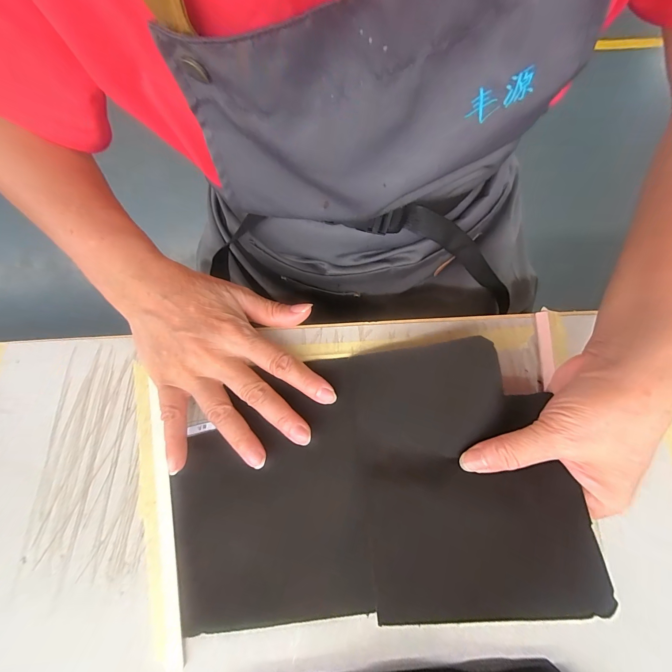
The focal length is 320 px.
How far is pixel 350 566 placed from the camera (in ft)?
0.710

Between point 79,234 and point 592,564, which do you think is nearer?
point 592,564

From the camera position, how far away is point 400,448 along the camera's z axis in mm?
239

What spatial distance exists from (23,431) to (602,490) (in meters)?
0.391

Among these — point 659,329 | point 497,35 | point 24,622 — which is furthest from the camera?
point 24,622

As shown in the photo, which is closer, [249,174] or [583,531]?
[583,531]

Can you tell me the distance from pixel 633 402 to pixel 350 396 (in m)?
0.170

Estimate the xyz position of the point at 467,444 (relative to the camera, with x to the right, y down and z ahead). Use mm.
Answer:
(93, 76, 227)

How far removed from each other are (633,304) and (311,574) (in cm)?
27.2

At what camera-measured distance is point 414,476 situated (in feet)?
0.753

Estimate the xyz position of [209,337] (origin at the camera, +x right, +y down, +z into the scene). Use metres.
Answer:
(-0.092, 0.001, 0.233)

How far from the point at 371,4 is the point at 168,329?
0.709ft

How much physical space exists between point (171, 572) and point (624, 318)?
13.31 inches

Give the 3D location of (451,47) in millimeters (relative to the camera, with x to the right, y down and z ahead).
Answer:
(58, -144, 161)

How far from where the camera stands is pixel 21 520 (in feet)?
0.741

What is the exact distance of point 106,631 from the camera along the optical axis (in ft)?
0.690

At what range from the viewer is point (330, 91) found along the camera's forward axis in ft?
0.550

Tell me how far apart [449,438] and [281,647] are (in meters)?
0.175

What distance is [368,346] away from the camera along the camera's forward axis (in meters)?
0.269

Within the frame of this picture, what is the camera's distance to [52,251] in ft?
4.328

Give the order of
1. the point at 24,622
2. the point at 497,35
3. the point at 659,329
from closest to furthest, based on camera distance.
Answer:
the point at 497,35 → the point at 659,329 → the point at 24,622

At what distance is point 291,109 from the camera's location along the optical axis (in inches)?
6.79

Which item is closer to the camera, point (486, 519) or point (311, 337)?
point (486, 519)
